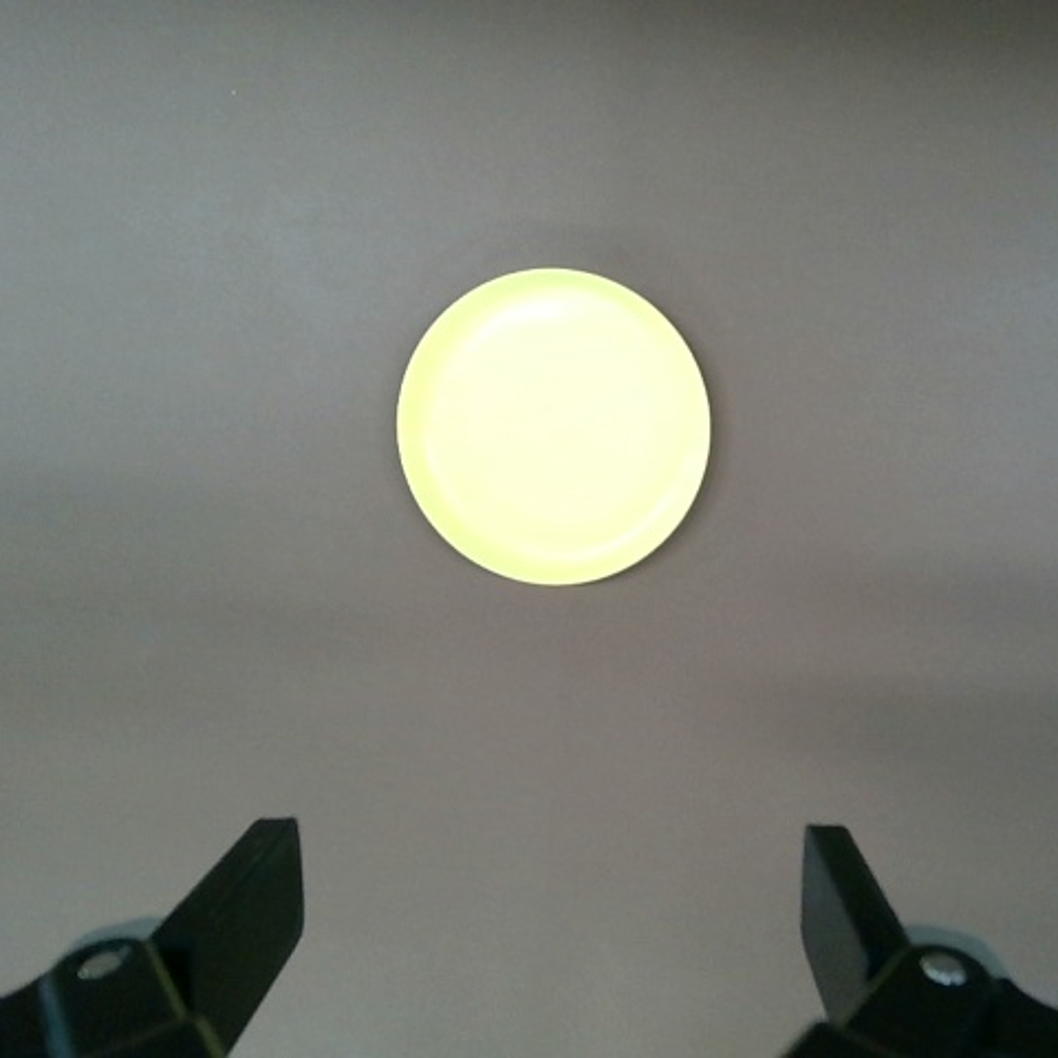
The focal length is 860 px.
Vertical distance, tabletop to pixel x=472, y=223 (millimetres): 0
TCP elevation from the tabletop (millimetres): 369
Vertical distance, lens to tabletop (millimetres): 520
